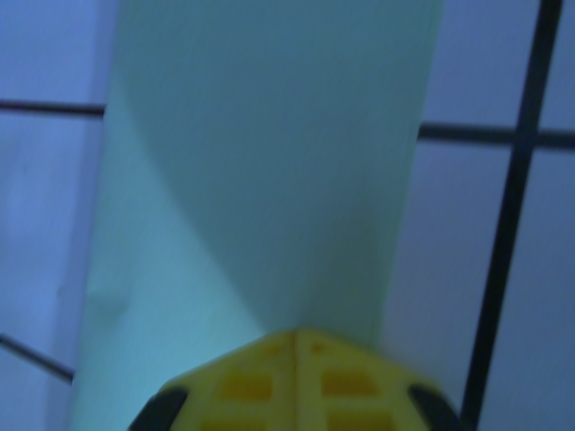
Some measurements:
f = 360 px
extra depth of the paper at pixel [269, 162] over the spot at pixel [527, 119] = 2.4 centimetres
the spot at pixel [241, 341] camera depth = 10.2 centimetres
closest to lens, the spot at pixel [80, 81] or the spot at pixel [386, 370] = the spot at pixel [386, 370]
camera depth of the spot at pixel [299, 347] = 7.8 centimetres
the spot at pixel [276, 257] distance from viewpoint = 9.6 centimetres
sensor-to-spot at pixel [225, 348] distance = 10.4 centimetres
